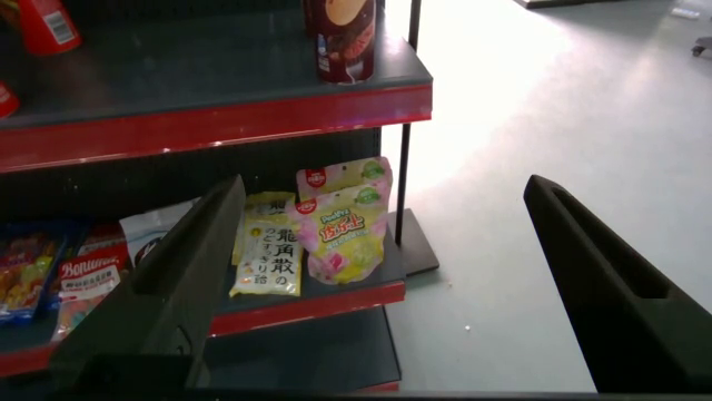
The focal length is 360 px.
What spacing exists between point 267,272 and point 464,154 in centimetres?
153.4

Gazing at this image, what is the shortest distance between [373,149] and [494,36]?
2.587 metres

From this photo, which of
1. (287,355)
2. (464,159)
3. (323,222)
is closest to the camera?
(323,222)

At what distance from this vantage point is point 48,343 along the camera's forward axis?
2.098 feet

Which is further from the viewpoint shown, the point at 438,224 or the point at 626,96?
the point at 626,96

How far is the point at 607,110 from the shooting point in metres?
2.276

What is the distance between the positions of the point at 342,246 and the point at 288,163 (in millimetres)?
278

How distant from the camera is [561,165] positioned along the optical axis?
1.952 m

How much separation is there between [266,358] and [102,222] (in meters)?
0.552

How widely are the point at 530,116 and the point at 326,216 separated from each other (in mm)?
2029

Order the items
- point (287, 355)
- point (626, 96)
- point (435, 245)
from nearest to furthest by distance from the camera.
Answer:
point (287, 355)
point (435, 245)
point (626, 96)

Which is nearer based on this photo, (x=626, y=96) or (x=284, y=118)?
(x=284, y=118)

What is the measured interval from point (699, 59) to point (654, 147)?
1.306 metres

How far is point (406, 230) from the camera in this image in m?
1.527

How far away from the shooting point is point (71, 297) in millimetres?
672

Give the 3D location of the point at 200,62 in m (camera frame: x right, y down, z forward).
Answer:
(-0.190, -0.175, 0.454)

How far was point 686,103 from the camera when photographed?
2349 mm

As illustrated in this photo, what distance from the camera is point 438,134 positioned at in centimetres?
207.7

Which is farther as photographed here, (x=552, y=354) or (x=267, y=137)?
(x=552, y=354)

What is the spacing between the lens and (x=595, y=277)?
90 millimetres

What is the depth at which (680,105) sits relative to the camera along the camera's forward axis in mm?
2330

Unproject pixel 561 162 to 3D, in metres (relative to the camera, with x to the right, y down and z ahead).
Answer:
(1.143, -0.218, 1.971)

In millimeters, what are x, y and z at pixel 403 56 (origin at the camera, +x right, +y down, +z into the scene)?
(64, -183, 454)
